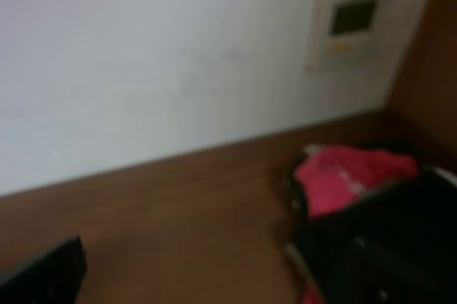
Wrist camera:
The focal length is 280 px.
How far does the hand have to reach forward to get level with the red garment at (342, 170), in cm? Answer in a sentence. Counting only the direction the gripper points, the red garment at (342, 170) is ahead of the jaw tips by 32.9 cm.
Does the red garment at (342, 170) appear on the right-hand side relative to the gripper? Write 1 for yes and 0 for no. 1
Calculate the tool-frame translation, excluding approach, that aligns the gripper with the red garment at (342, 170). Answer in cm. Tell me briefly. Move 20.7 cm to the right and 15.2 cm down.
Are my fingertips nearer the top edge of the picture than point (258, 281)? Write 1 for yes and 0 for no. 1.
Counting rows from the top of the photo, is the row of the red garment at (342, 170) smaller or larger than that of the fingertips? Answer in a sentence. The row number is smaller for the red garment at (342, 170).
